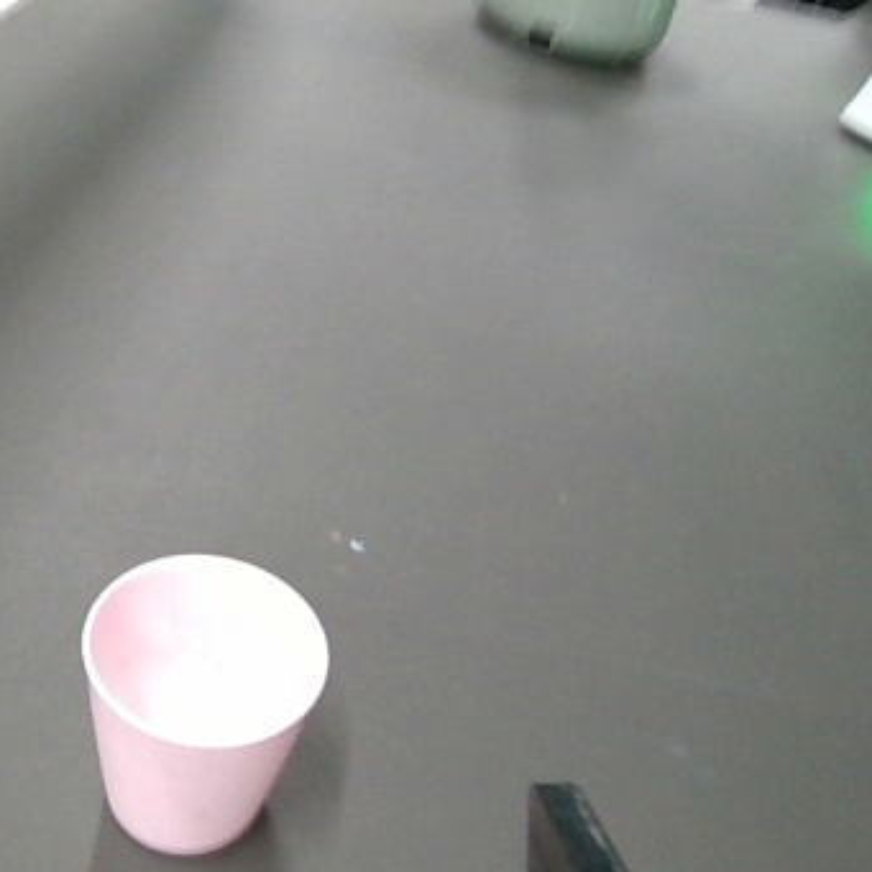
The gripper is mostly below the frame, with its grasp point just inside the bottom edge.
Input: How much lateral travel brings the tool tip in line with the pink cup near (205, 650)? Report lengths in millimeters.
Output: Should be 28 mm to the left.
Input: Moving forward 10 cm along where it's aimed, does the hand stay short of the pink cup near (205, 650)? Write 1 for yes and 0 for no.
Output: 1
